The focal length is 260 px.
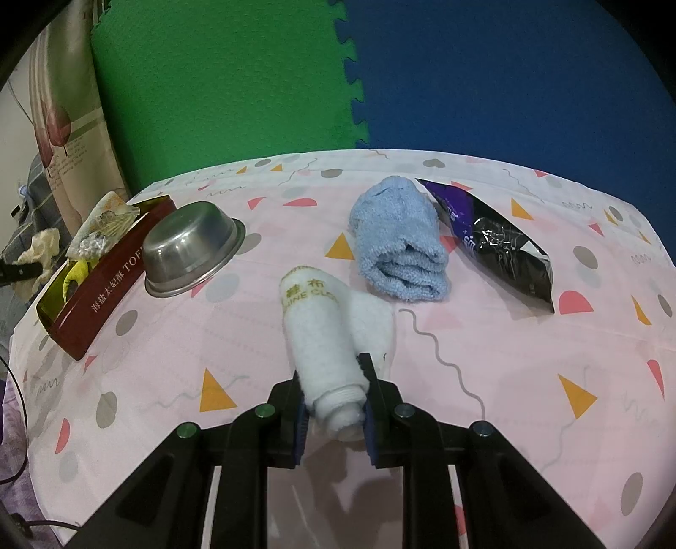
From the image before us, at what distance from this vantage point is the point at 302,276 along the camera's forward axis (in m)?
0.12

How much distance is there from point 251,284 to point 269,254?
0.123ft

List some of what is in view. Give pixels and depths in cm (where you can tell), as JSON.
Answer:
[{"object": "table", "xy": [507, 380], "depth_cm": 11.2}, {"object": "rolled white towel", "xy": [321, 333], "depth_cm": 10.1}, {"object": "upturned steel bowl", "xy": [190, 249], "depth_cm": 20.6}, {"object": "box", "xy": [106, 291]}, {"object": "folded blue towel", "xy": [397, 249], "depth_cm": 14.1}]

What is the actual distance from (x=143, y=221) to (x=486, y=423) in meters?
0.35

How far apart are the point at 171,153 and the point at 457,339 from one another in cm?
74.4

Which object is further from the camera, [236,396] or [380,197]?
[380,197]

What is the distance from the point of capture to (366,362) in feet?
0.35

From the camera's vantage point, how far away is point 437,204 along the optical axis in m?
0.23

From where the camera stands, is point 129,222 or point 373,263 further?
point 129,222

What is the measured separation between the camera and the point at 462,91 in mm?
253

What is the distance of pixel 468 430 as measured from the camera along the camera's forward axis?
0.215 feet

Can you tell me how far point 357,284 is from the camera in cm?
17.7

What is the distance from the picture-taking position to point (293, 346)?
10.5 centimetres

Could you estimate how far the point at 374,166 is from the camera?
0.32m

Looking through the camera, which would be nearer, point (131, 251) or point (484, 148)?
point (131, 251)

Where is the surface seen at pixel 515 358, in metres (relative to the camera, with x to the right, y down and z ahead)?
(0.104, 0.038, 0.119)

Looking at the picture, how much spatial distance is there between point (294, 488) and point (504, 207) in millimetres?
293

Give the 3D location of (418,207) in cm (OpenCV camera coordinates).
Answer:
(6.3, -6.2, 17.9)
